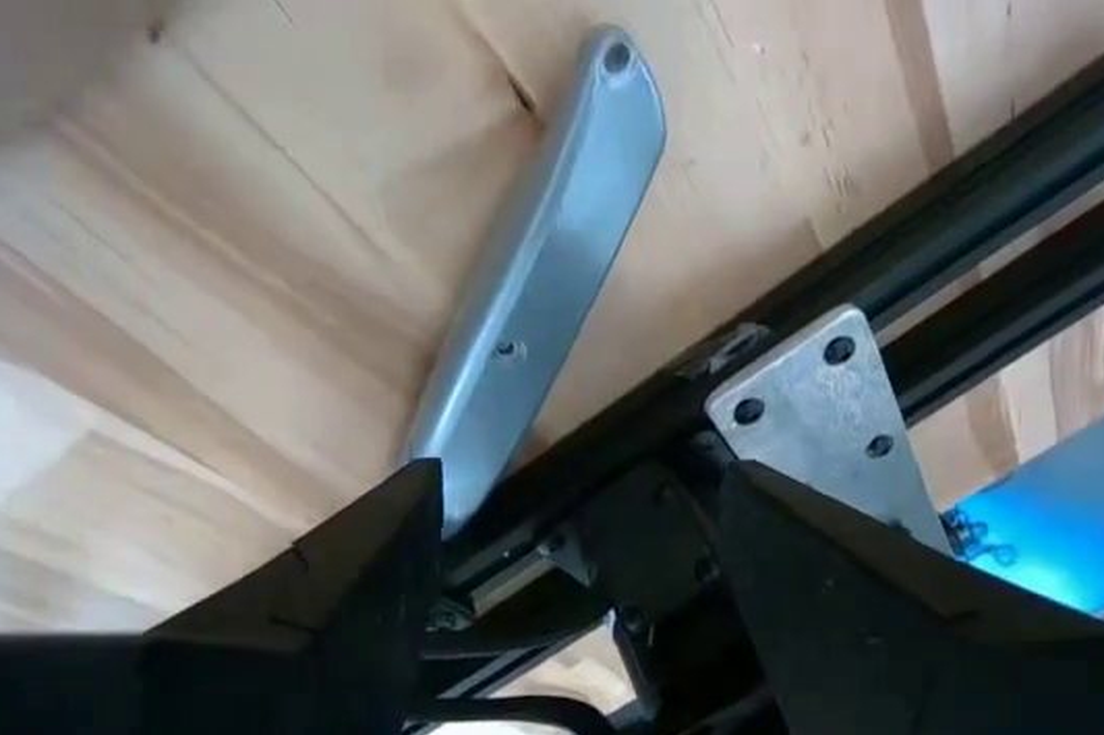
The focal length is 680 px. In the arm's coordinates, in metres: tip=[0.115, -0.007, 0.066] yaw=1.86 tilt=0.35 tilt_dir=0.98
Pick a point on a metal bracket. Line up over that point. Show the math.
Metal bracket: at (804, 402)
Spot straight below the gripper: (492, 272)
Gap right in the image ≈ 0.091 m
Gap up in the image ≈ -0.047 m
Image right, in the arm's axes = (cos(yaw), sin(yaw)) = (cos(1.86), sin(1.86)) = (-0.285, 0.958)
Image up, in the arm's axes = (-sin(yaw), cos(yaw)) = (-0.958, -0.285)
Move = gap right * image right + gap up * image up = 0.091 * (-0.285, 0.958) + (-0.047) * (-0.958, -0.285) = (0.019, 0.101) m
Goal = tip + move = (0.115, -0.007) + (0.019, 0.101) = (0.134, 0.094) m
Distance to move = sqrt(0.019^2 + 0.101^2) = 0.103 m
Lined up before moving (within 0.02 m)? 0.103 >= 0.02, so no
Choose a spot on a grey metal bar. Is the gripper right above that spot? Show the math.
Grey metal bar: at (545, 309)
Spot straight below the gripper: (492, 272)
Gap right in the image ≈ 0.013 m
Gap up in the image ≈ -0.011 m
Image right, in the arm's axes = (cos(yaw), sin(yaw)) = (cos(1.86), sin(1.86)) = (-0.285, 0.958)
Image up, in the arm's axes = (-sin(yaw), cos(yaw)) = (-0.958, -0.285)
Move = gap right * image right + gap up * image up = 0.013 * (-0.285, 0.958) + (-0.011) * (-0.958, -0.285) = (0.007, 0.016) m
Goal = tip + move = (0.115, -0.007) + (0.007, 0.016) = (0.122, 0.009) m
Distance to move = sqrt(0.007^2 + 0.016^2) = 0.017 m
Lined up (within 0.02 m)? 0.017 < 0.02, so yes
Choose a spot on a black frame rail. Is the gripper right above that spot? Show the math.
Black frame rail: at (1022, 268)
Spot straight below the gripper: (492, 272)
Gap right in the image ≈ 0.172 m
Gap up in the image ≈ -0.020 m
Image right, in the arm's axes = (cos(yaw), sin(yaw)) = (cos(1.86), sin(1.86)) = (-0.285, 0.958)
Image up, in the arm's axes = (-sin(yaw), cos(yaw)) = (-0.958, -0.285)
Move = gap right * image right + gap up * image up = 0.172 * (-0.285, 0.958) + (-0.020) * (-0.958, -0.285) = (-0.030, 0.170) m
Goal = tip + move = (0.115, -0.007) + (-0.030, 0.170) = (0.085, 0.163) m
Distance to move = sqrt((-0.030)^2 + 0.170^2) = 0.173 m
Lined up (within 0.02 m)? 0.173 >= 0.02, so no
